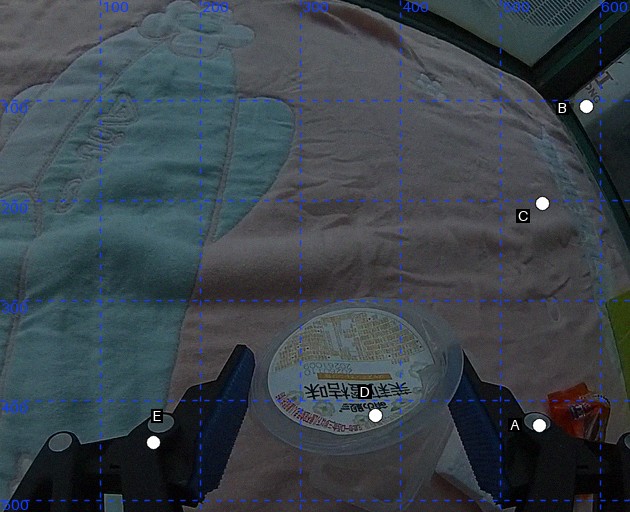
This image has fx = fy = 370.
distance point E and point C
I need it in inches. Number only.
17.0
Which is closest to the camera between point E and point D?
point E
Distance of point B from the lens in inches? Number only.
28.0
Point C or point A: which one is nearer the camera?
point A
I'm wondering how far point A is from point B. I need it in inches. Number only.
40.2
